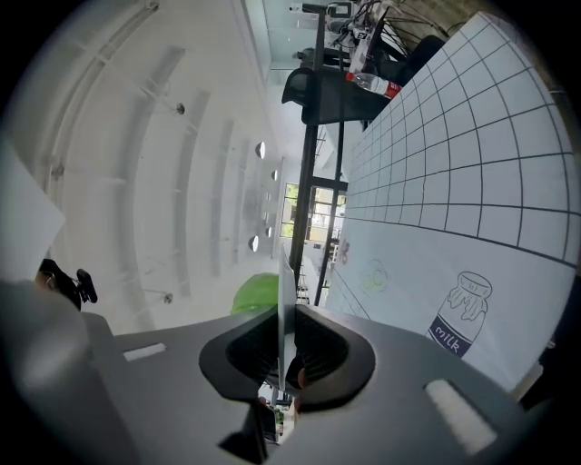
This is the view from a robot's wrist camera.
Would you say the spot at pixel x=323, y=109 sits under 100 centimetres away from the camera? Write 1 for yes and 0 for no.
1
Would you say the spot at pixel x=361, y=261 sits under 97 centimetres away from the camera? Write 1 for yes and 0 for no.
1
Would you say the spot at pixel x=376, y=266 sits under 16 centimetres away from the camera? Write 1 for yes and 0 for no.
0
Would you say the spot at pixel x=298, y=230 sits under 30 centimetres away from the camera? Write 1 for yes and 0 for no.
0
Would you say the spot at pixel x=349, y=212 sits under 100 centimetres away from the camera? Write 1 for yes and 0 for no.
1
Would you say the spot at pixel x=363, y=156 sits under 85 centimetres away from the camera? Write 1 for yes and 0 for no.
1
